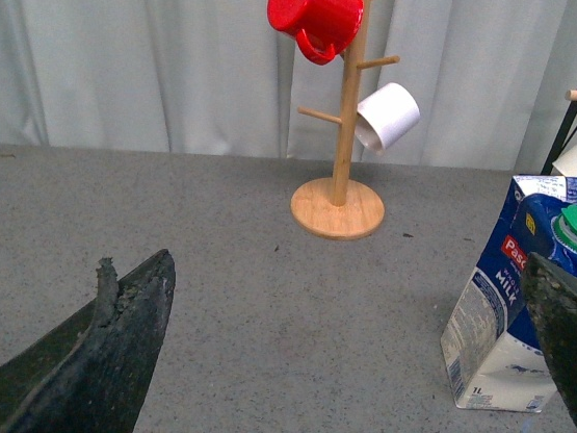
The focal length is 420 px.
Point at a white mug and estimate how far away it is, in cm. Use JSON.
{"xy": [388, 112], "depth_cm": 49.4}
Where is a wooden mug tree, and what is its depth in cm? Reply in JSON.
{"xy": [338, 208], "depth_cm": 56.3}
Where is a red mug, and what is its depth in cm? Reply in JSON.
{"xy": [312, 6], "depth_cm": 37.0}
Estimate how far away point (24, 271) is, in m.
0.455
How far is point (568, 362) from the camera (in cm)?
8.3
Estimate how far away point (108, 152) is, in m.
0.672
